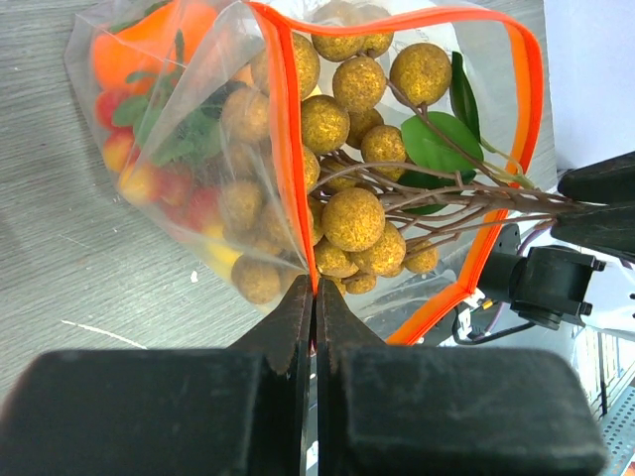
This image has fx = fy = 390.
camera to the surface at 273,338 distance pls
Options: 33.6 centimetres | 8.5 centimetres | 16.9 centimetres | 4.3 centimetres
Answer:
8.5 centimetres
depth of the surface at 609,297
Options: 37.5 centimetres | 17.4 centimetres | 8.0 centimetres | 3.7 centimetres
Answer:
37.5 centimetres
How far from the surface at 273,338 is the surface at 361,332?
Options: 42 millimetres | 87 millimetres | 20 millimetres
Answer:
20 millimetres
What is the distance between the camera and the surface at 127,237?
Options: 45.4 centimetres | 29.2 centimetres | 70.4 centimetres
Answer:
29.2 centimetres
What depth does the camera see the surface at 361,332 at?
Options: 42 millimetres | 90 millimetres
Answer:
90 millimetres
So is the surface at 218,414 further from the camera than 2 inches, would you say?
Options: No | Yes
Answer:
No
